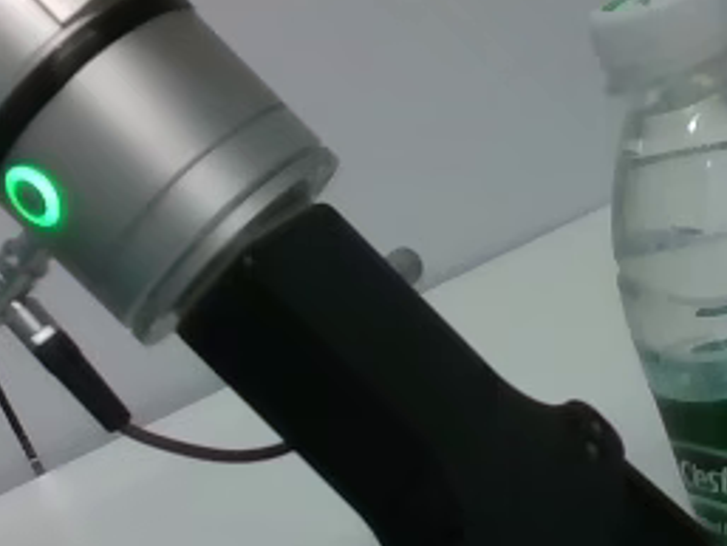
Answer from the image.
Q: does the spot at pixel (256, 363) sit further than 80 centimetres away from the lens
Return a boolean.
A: false
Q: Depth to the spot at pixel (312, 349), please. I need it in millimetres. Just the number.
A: 329
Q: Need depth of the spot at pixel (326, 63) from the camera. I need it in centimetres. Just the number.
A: 87.7
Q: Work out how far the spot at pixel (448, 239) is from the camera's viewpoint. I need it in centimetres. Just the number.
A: 91.2
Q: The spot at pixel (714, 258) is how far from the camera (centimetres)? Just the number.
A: 41.2
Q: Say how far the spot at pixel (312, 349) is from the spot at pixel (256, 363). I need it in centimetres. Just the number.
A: 1.3
